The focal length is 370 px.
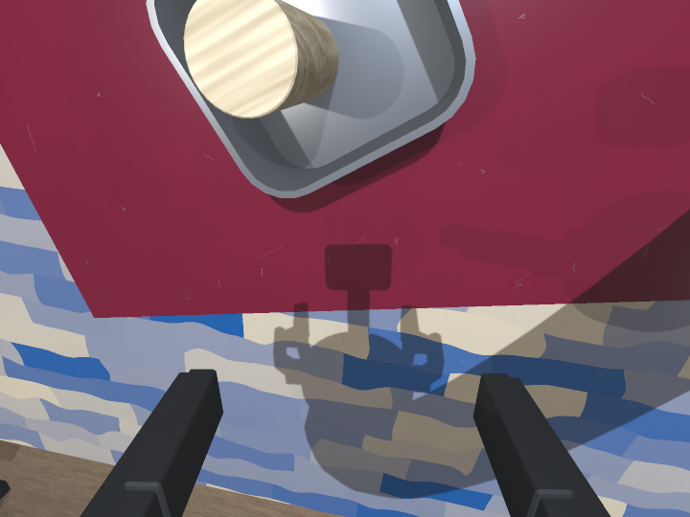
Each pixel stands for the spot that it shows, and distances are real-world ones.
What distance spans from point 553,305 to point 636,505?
224 mm

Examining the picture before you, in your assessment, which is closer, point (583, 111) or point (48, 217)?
point (583, 111)

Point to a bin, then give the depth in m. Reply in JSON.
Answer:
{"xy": [361, 98], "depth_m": 0.204}

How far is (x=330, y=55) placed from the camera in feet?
0.578

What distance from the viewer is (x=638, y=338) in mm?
247

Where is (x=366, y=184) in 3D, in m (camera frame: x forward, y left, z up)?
(0.229, -0.013, 0.046)

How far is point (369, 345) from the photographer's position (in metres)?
0.287

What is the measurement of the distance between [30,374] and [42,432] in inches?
3.77

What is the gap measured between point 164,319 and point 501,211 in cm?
27.3

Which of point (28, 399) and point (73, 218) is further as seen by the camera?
point (28, 399)

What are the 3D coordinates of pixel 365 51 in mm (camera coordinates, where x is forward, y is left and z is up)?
(194, -11, 108)

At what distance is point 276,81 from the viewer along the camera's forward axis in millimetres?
132

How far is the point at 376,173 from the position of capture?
225 mm

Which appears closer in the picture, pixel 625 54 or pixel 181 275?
pixel 625 54

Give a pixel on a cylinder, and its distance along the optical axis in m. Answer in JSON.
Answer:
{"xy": [258, 56], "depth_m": 0.129}

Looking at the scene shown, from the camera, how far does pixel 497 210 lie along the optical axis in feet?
0.732

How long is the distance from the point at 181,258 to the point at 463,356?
0.224 m

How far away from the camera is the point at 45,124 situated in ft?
0.810

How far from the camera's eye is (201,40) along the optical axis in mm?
130
